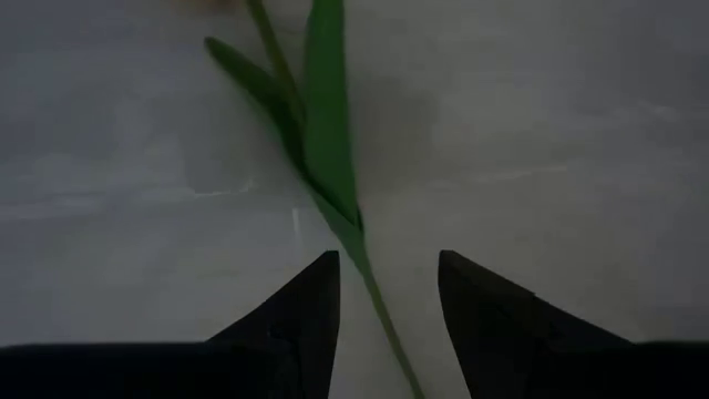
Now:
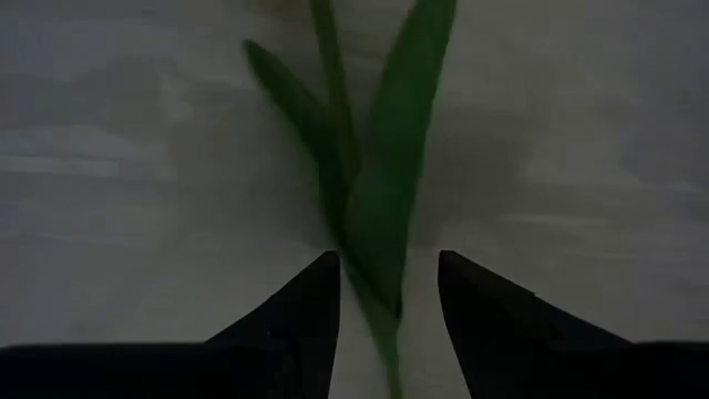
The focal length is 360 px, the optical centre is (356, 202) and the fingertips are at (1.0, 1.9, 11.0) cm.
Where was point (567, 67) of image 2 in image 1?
[447, 23]
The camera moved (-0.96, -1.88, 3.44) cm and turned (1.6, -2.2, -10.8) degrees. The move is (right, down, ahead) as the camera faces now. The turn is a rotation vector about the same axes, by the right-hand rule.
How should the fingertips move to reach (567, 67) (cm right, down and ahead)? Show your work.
Match in image 1: (447, 23)
Lens distortion: small
With the camera's turn undone = (447, 23) rotated by (-1.6, 2.2, 10.8) degrees = (492, 55)
Shift in x = 492 - 567 = -75 px
Pixels from centre = 492 - 356 = 136 px
Depth = (focal length * move right - pixels from centre * move ahead) / shift = (360 * (-0.96) - 136 * 3.44) / (-75) = (-345.6 - 467.84) / (-75) = -813.44 / (-75) = 10.8 cm
Right of the camera ~ 6.4 cm
Down from the camera ~ -4.2 cm
Offset = (right, down, depth) - fingertips = (6.4, -4.2, 10.8) - (1.0, 1.9, 11.0) = (5.4, -6.1, -0.2) cm
Between the fingers? no
